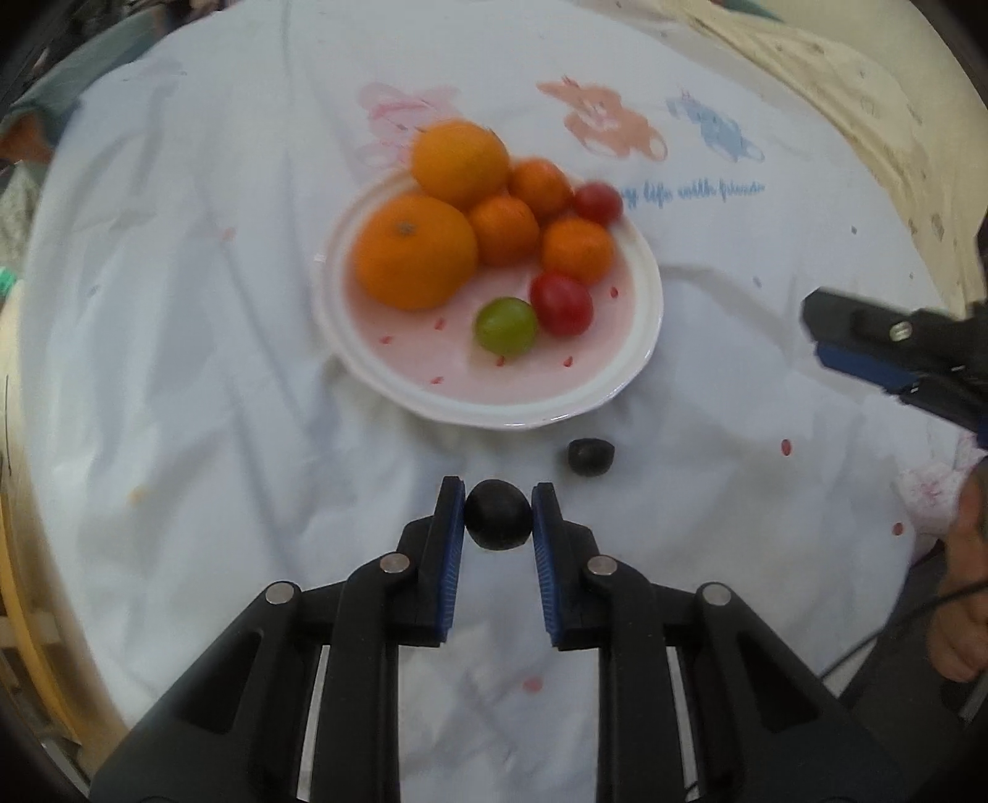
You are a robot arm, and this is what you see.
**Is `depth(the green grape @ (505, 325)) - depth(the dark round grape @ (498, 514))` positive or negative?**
positive

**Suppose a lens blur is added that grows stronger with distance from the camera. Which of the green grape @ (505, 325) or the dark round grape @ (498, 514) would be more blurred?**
the green grape

